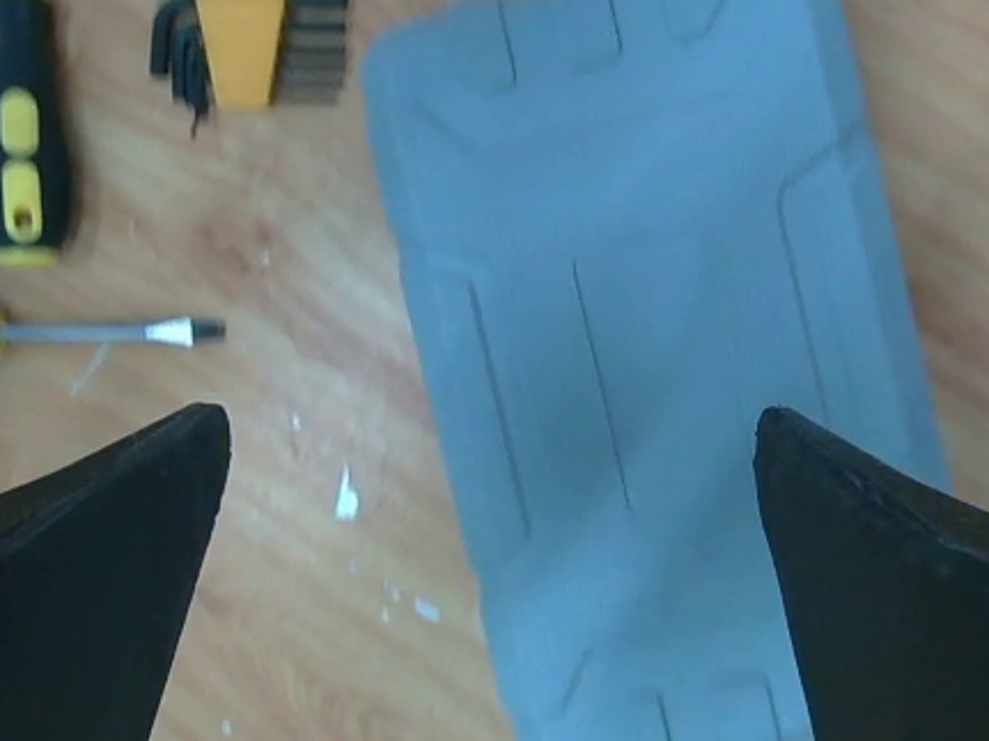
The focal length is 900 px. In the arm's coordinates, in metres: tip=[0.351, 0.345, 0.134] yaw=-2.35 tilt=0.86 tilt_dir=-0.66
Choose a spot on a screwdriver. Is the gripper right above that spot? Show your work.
Screwdriver: at (24, 170)
Going straight down, the gripper lands at: (538, 390)
Gap right in the image ≈ -0.155 m
Gap up in the image ≈ 0.059 m
Image right, in the arm's axes = (cos(yaw), sin(yaw)) = (cos(-2.35), sin(-2.35)) = (-0.703, -0.711)
Image up, in the arm's axes = (-sin(yaw), cos(yaw)) = (0.711, -0.703)
Move = gap right · image right + gap up · image up = -0.155 · (-0.703, -0.711) + 0.059 · (0.711, -0.703) = (0.151, 0.069) m
Goal = tip + move = (0.351, 0.345) + (0.151, 0.069) = (0.502, 0.414) m
Length of the move = √(0.151² + 0.069²) = 0.166 m
Lined up (within 0.02 m)? 0.166 ≥ 0.02, so no
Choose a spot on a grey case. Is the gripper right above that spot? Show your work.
Grey case: at (632, 182)
Going straight down, the gripper lands at: (538, 390)
Gap right in the image ≈ 0.023 m
Gap up in the image ≈ 0.049 m
Image right, in the arm's axes = (cos(yaw), sin(yaw)) = (cos(-2.35), sin(-2.35)) = (-0.703, -0.711)
Image up, in the arm's axes = (-sin(yaw), cos(yaw)) = (0.711, -0.703)
Move = gap right · image right + gap up · image up = 0.023 · (-0.703, -0.711) + 0.049 · (0.711, -0.703) = (0.019, -0.051) m
Goal = tip + move = (0.351, 0.345) + (0.019, -0.051) = (0.370, 0.294) m
Length of the move = √(0.019² + (-0.051)²) = 0.054 m
Lined up (within 0.02 m)? 0.054 ≥ 0.02, so no
